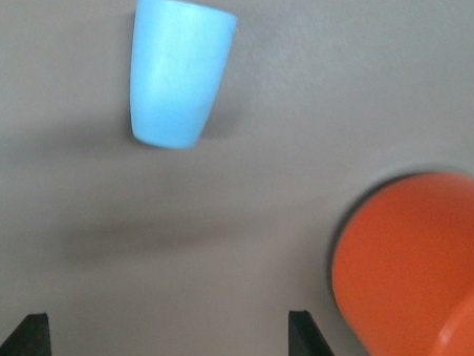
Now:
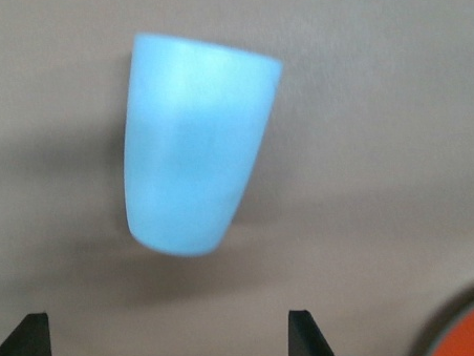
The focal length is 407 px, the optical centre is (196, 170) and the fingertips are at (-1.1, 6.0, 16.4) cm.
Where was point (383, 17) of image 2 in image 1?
out of view
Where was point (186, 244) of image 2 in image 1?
[172, 139]
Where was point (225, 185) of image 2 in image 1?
[199, 98]
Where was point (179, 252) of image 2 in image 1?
[167, 145]
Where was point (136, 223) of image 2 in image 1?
[138, 124]
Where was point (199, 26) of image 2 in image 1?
out of view
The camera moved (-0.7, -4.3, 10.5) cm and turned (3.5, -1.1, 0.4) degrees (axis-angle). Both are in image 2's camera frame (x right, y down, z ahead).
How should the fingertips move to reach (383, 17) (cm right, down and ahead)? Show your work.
In image 1: out of view, so can't triangulate
Estimated depth ≈ 24.3 cm
Right of the camera ≈ 11.3 cm
Down from the camera ≈ -9.2 cm
From the fingertips = (right, down, depth) - fingertips = (11.3, -9.2, 24.3) - (-1.1, 6.0, 16.4) = (12.4, -15.2, 7.9) cm
Between the fingers? no
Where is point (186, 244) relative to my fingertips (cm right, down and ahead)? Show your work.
In image 1: (172, 139)
Lens distortion: small
With the camera's turn undone = (172, 139) rotated by (-3.5, 1.1, -0.4) degrees = (180, 164)
Shift in y = 164 - 244 = -80 px
Pixels from centre = 164 - 170 = -6 px
Depth = (focal length * move down - pixels from centre * move ahead) / shift = (407 * (-4.3) - (-6) * 10.5) / (-80) = (-1750.1 - (-63)) / (-80) = -1687.1 / (-80) = 21.1 cm
Right of the camera = (x - centre x) * depth / focal length = (186 - 196) * 21.1 / 407 = -0.5 cm
Down from the camera = (y - centre y) * depth / focal length = (244 - 170) * 21.1 / 407 = 3.8 cm
From the fingertips = (right, down, depth) - fingertips = (-0.5, 3.8, 21.1) - (-1.1, 6.0, 16.4) = (0.6, -2.2, 4.7) cm
Between the fingers? no
